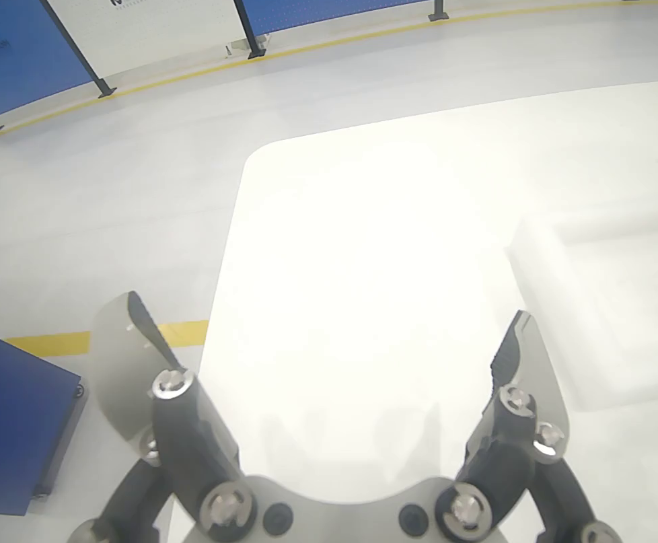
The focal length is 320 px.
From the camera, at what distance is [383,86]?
6.889ft

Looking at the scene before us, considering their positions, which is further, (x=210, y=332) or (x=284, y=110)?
(x=284, y=110)

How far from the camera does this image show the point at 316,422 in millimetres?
253

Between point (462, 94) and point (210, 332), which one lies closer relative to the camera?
point (210, 332)

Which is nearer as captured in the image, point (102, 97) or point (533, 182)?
point (533, 182)

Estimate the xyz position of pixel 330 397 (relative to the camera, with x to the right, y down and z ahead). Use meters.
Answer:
(0.001, 0.106, 0.263)

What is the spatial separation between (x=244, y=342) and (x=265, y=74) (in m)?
2.897

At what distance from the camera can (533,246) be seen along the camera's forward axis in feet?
0.900

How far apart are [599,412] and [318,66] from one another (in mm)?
2867

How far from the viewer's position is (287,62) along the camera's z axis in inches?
107.27

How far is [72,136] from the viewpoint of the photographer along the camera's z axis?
2.804 meters

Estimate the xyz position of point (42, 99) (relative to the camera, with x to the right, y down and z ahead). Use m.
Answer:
(-2.823, -1.688, 3.227)

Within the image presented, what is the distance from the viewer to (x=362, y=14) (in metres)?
2.714

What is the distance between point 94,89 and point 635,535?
431.7 cm

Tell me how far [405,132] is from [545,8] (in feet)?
10.160

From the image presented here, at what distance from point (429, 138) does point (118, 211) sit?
1969 mm

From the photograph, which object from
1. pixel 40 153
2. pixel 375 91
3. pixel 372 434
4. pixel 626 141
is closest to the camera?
pixel 372 434

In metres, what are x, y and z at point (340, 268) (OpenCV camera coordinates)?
(0.013, -0.003, 0.349)

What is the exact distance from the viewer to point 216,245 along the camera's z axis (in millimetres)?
1500

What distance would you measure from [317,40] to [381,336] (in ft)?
10.864

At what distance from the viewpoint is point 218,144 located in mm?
2107

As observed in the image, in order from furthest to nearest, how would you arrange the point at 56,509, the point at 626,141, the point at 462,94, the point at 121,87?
the point at 121,87
the point at 462,94
the point at 56,509
the point at 626,141

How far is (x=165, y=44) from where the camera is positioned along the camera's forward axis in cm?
291.6
